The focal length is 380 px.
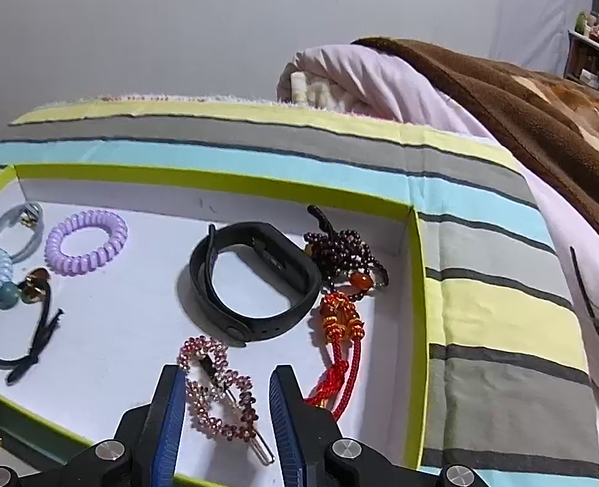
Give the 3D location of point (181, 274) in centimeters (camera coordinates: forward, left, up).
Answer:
(19.0, 6.1, -1.6)

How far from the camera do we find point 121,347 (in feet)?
0.51

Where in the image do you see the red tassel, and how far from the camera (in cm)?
(342,356), 15.9 cm

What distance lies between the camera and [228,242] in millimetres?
195

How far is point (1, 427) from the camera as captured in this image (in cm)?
11.4

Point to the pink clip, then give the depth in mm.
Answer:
[218,399], 140 mm

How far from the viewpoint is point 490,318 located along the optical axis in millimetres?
180

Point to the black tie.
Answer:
(24,322)

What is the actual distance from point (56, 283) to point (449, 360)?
0.21 m

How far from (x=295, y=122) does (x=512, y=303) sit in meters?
0.24

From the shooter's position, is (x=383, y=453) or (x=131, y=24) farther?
(x=131, y=24)

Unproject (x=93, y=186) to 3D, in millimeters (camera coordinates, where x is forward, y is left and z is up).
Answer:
(224, 134, 41)

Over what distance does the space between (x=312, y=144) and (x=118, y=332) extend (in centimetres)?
21.6

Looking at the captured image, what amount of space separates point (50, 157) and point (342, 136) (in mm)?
268

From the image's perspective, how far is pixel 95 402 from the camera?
13.2cm

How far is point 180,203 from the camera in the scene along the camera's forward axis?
222 mm

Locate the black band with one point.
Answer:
(255,288)

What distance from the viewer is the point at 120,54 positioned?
1031 mm

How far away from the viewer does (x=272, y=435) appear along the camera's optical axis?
5.21 inches

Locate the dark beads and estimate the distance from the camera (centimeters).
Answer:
(342, 254), 18.4 centimeters

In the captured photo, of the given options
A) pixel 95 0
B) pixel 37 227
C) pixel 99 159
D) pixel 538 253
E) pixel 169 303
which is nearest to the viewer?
pixel 169 303

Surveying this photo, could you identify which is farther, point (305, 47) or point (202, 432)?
point (305, 47)
